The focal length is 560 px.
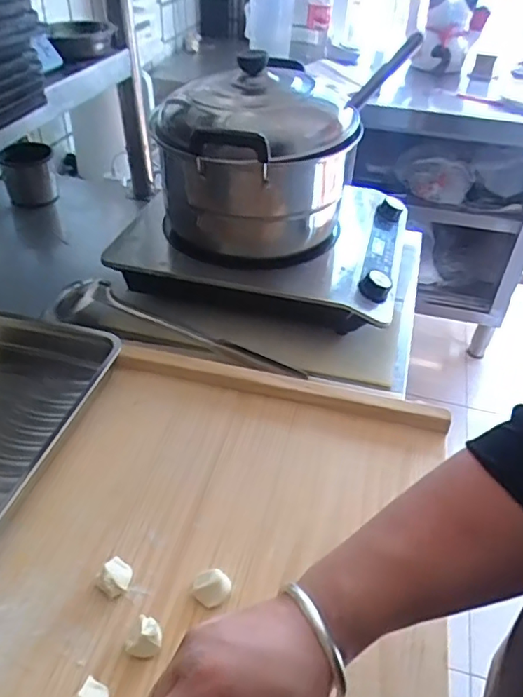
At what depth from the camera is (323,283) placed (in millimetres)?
700

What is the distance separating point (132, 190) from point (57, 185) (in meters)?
0.15

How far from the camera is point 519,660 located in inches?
8.45

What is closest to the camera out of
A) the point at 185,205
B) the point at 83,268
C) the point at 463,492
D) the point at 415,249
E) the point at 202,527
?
the point at 463,492

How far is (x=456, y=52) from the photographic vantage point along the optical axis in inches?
76.38

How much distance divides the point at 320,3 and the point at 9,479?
72.31 inches

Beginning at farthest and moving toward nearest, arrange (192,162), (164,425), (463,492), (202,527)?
(192,162)
(164,425)
(202,527)
(463,492)

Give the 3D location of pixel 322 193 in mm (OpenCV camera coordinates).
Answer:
(80, -201, 721)

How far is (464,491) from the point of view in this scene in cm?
30.3

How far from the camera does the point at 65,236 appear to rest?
44.29 inches

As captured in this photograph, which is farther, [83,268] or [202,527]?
[83,268]

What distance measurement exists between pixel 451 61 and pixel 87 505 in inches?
79.14

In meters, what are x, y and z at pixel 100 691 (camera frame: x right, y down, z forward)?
(-0.110, 0.235, 0.380)

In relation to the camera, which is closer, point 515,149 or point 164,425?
point 164,425

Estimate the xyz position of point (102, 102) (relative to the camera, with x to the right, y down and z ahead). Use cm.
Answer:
(-32.4, -50.2, 113.3)

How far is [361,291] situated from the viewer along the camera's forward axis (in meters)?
0.70

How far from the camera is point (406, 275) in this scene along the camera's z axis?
36.20 inches

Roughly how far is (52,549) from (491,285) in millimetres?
1775

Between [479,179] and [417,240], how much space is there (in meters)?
0.97

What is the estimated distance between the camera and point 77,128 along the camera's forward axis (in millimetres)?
1257

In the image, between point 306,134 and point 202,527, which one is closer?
point 202,527

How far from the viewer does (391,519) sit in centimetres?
31.3

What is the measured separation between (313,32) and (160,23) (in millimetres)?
509
